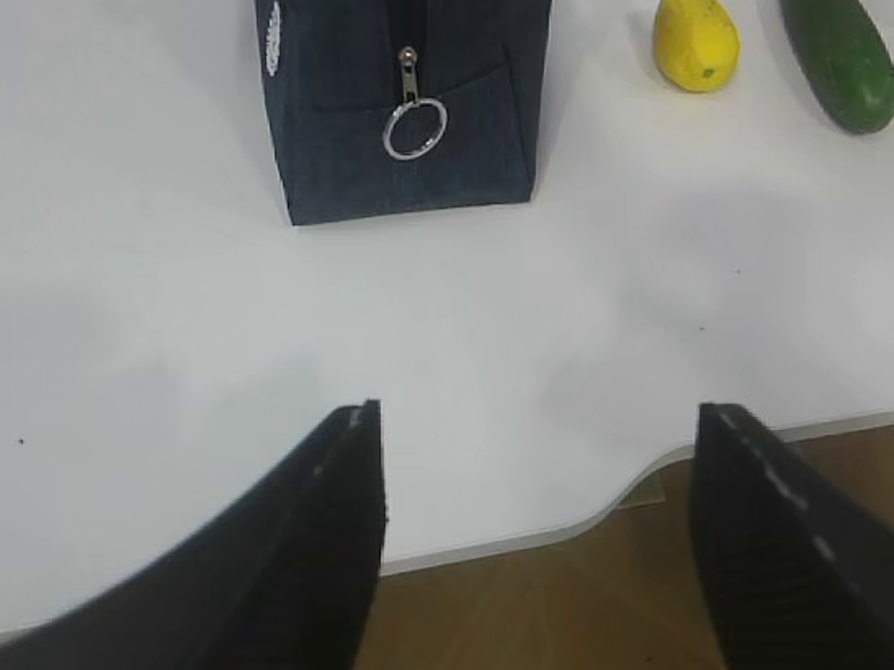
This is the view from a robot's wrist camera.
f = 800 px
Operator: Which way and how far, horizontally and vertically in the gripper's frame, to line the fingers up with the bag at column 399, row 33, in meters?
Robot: 0.057 m to the left and 0.036 m up.
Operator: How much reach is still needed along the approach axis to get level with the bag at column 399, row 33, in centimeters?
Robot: 25.8 cm.
